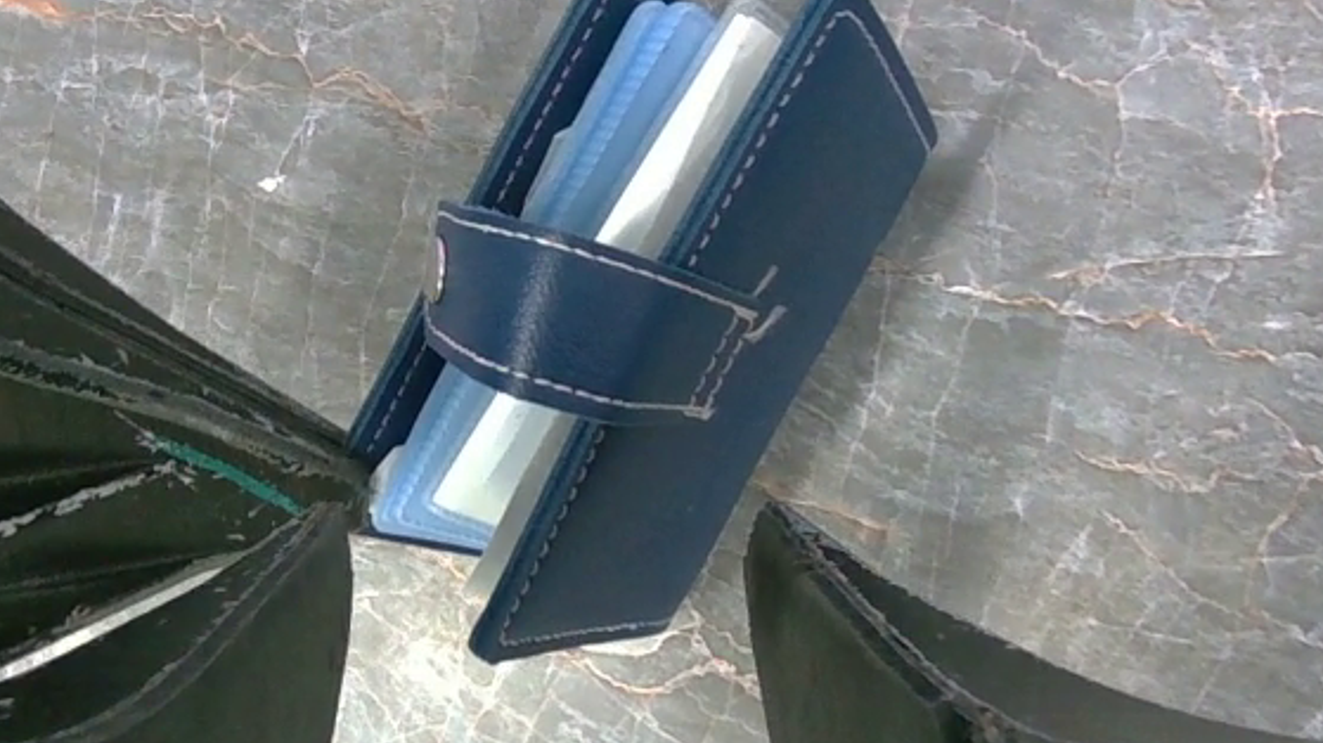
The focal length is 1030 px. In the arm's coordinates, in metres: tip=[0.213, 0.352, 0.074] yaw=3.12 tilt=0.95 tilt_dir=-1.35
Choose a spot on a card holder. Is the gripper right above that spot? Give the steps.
Card holder: at (663, 346)
Spot straight below the gripper: (547, 522)
Offset right in the image ≈ 0.019 m
Offset up in the image ≈ 0.024 m
Image right, in the arm's axes = (cos(yaw), sin(yaw)) = (cos(3.12), sin(3.12)) = (-1.000, 0.022)
Image up, in the arm's axes = (-sin(yaw), cos(yaw)) = (-0.022, -1.000)
Move = offset right * image right + offset up * image up = 0.019 * (-1.000, 0.022) + 0.024 * (-0.022, -1.000) = (-0.020, -0.024) m
Target = tip + move = (0.213, 0.352) + (-0.020, -0.024) = (0.193, 0.328) m
Distance to move = sqrt((-0.020)^2 + (-0.024)^2) = 0.031 m
Lined up (within 0.02 m)? 0.031 >= 0.02, so no
